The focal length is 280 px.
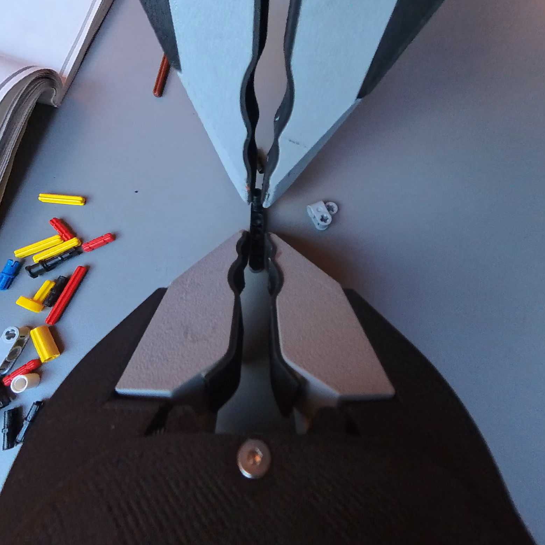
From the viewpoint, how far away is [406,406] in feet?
0.213

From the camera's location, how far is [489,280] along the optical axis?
0.524 ft

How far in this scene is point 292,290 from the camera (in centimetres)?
9.5

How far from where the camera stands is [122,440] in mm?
55

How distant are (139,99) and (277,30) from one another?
10.3cm

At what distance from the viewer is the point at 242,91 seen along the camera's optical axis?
91 mm

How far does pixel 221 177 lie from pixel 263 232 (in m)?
0.043

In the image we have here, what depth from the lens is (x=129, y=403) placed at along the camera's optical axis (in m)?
0.062

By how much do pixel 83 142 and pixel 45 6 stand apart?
103mm

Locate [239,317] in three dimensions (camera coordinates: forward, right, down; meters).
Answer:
(0.086, -0.011, 0.013)

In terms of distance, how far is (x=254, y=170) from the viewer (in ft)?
0.407

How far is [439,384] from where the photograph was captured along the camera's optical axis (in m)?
0.070

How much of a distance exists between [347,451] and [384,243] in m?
0.126

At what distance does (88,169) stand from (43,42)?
93mm

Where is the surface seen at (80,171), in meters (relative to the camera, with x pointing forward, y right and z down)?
(0.152, -0.110, -0.058)

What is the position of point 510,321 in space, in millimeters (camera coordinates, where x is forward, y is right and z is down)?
(156, 123, 25)

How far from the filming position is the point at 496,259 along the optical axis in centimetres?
16.2

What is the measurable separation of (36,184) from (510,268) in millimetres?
266
